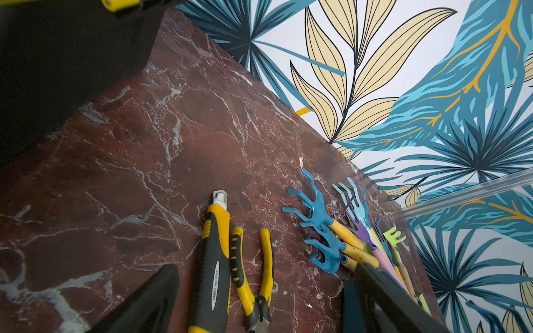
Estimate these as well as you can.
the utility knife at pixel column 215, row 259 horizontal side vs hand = left
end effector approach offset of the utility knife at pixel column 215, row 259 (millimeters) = 66
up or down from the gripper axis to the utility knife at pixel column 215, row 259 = down
